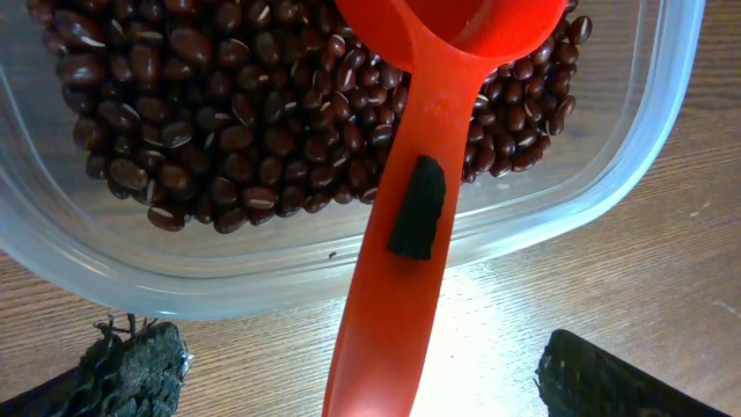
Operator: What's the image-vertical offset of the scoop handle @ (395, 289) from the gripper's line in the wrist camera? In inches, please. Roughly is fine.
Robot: Roughly 1 inch up.
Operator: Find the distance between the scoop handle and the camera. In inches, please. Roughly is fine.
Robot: The scoop handle sits about 3 inches away.
